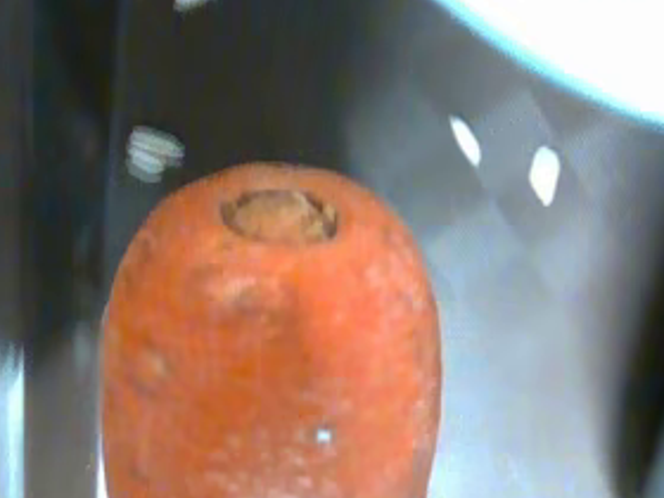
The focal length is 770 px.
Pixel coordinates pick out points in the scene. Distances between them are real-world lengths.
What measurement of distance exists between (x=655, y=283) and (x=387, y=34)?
6.3 centimetres

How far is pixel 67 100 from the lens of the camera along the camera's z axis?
0.096m

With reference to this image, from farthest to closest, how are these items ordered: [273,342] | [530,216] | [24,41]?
[530,216]
[24,41]
[273,342]

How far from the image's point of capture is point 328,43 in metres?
0.100

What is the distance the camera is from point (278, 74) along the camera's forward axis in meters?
0.100

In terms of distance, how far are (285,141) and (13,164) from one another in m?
0.036

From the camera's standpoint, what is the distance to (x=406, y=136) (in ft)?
0.356

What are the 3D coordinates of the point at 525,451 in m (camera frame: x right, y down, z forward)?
(0.034, 0.037, 0.141)

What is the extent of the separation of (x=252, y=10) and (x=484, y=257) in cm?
5.1

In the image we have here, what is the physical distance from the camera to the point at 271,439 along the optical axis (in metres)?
0.065

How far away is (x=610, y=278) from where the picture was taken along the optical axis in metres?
0.128

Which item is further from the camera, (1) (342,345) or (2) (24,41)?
(2) (24,41)

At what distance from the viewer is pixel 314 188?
7.5 cm

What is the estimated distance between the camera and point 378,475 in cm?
6.9

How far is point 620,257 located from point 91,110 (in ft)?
0.275

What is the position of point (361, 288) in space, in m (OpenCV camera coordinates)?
(0.002, 0.003, 0.069)

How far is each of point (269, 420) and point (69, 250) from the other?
53 millimetres

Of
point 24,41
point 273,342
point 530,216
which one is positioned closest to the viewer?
point 273,342

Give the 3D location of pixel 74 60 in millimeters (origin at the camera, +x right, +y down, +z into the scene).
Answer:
(-32, -23, 94)

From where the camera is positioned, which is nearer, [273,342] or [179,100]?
[273,342]

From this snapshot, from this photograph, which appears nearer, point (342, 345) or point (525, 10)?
point (342, 345)

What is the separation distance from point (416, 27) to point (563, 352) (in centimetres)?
6.2

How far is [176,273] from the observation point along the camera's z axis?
0.067 m
